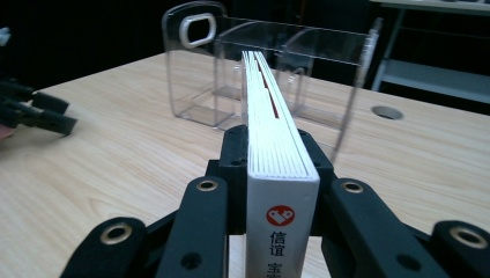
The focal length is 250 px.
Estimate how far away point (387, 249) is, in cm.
5.1
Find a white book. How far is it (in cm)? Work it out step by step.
Pixel: (276, 144)
Edge pixels: (248, 164), (313, 163)
Span in the image = √((313 - 248)² + (164 - 163)²) = 65 px
Physical span ≈ 1.9 cm
Distance = focal length · physical span / span in the image = 250 · 1.9 / 65 = 7.3 cm
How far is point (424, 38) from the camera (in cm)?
147.5
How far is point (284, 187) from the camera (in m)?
0.066
